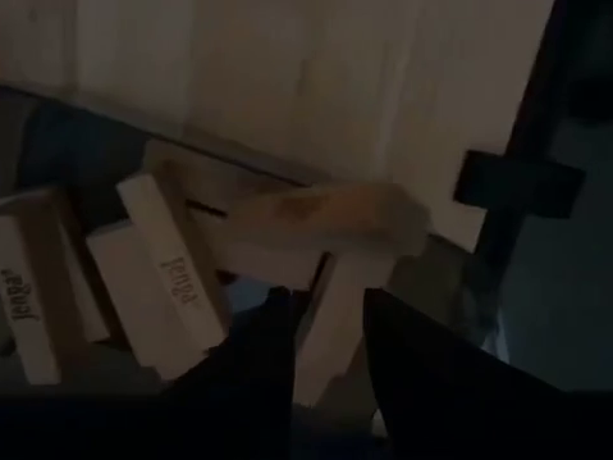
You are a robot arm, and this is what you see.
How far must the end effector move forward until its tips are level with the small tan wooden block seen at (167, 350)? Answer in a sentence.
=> Depth-wise, along the approach, the small tan wooden block seen at (167, 350) lies in front of the fingers by 6.0 cm.
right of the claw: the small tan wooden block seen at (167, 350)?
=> nope
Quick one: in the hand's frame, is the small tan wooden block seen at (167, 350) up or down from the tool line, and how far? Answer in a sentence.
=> In the end effector frame, the vertical misalignment between the approach axis and the small tan wooden block seen at (167, 350) is 5.8 cm down.
